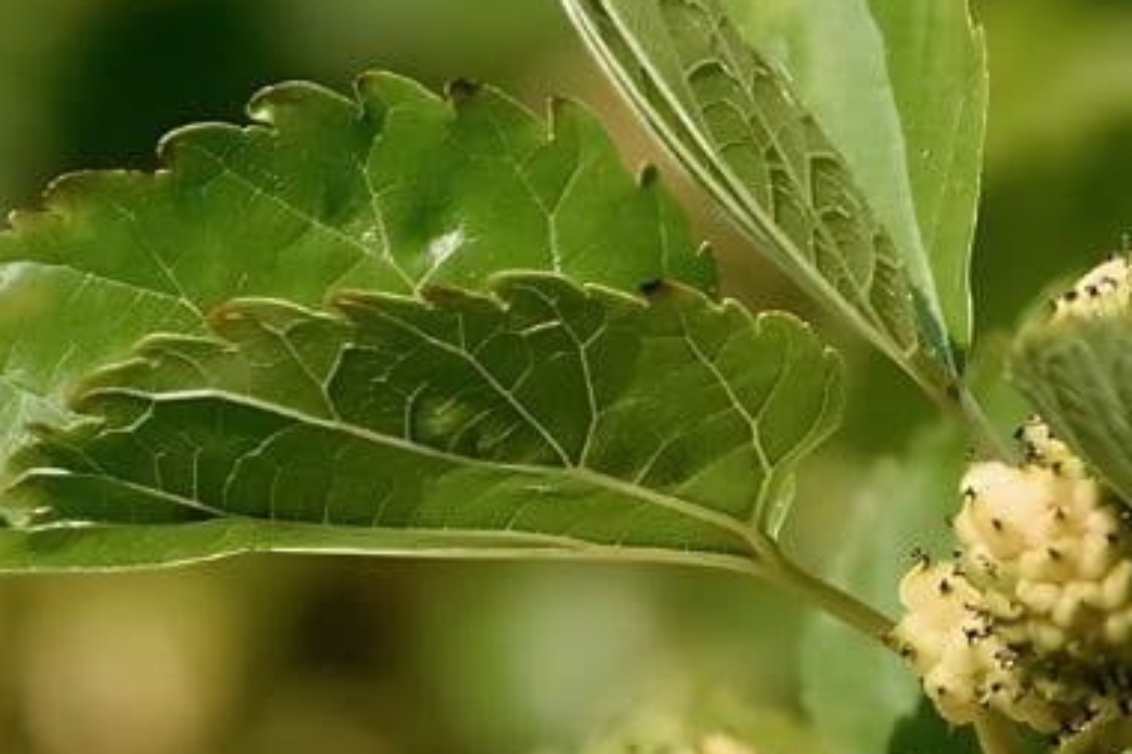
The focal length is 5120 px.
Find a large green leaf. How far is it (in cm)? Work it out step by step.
Pixel: (445, 430)
Endpoints: (22, 454), (832, 406)
Apparent span = √((832 - 22)² + (454 - 406)²) = 811 px
Real span ≈ 4.6 cm
Depth = focal length · real span / apparent span = 5120 · 4.6 / 811 = 29.0 cm
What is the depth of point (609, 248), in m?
0.310
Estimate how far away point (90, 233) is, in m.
0.306
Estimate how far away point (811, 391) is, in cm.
29.7
